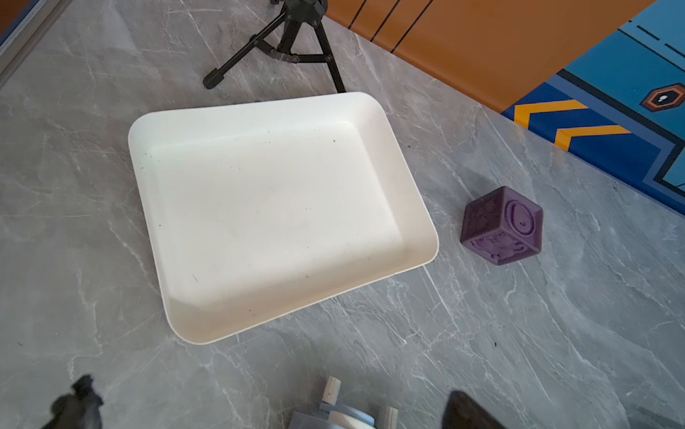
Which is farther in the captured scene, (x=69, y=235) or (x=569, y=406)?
(x=569, y=406)

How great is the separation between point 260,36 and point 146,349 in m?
0.296

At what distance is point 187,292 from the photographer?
0.938ft

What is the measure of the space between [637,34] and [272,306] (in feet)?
1.776

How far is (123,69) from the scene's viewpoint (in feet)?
1.066

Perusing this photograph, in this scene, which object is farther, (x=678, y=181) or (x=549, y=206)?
(x=678, y=181)

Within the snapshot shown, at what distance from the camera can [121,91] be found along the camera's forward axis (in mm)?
317

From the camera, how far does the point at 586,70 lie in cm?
55.1

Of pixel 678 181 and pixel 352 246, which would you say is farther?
pixel 678 181

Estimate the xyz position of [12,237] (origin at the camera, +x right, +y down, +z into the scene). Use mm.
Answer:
(-259, 17, 235)

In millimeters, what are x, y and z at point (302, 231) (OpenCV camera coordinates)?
(-43, 17, 358)

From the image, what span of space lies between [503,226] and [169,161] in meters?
0.353

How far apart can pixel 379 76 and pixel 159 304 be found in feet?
1.253

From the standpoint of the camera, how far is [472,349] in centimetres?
41.1

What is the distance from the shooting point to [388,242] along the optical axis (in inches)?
15.88

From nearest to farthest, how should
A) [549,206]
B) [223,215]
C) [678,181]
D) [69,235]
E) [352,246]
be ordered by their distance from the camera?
[69,235] → [223,215] → [352,246] → [549,206] → [678,181]

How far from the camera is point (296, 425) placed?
0.273 meters

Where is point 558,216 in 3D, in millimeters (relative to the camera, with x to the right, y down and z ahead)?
(292, 3, 560)

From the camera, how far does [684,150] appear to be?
2.094ft

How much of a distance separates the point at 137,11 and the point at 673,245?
32.84 inches

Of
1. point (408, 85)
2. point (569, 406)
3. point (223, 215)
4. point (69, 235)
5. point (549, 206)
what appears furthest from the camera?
point (549, 206)

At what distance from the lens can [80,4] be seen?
12.84 inches

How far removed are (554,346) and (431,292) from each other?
6.71 inches
